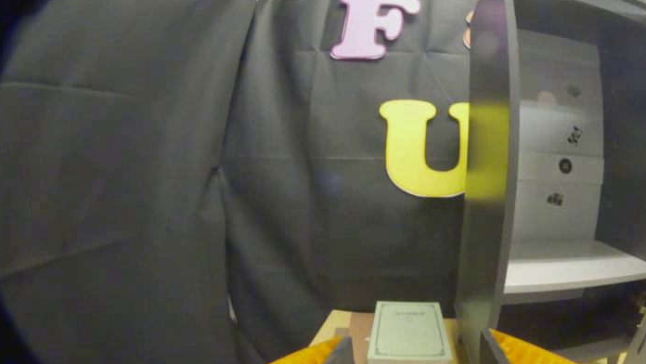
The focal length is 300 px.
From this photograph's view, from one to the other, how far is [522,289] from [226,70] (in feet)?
3.41

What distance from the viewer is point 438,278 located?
32.33 inches

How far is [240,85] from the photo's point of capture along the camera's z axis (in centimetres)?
95.9

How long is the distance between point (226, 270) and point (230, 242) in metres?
0.12

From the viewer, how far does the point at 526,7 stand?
0.40m

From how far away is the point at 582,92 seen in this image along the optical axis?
524 mm

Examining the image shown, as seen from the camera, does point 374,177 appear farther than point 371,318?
Yes

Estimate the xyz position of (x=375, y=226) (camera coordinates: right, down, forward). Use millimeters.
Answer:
(154, 150, 869)

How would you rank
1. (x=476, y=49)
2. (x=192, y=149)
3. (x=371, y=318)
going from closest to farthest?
(x=476, y=49) < (x=371, y=318) < (x=192, y=149)

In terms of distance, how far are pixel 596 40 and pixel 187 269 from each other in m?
1.33

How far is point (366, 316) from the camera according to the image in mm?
729

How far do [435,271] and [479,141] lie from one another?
20.37 inches

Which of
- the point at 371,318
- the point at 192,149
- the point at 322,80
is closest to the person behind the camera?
the point at 371,318

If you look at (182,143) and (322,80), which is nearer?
(182,143)

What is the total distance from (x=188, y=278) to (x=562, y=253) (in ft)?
3.17

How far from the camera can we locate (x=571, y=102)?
537mm

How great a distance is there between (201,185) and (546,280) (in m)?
0.89

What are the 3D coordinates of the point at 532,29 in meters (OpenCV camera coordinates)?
(0.496, -0.473, 0.530)

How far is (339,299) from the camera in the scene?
908 mm

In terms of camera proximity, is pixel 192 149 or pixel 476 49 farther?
pixel 192 149

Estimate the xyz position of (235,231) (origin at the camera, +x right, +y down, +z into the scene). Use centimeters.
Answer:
(-29.4, 17.5, 93.2)

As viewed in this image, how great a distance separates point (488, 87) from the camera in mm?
440

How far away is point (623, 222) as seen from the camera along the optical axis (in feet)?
1.33
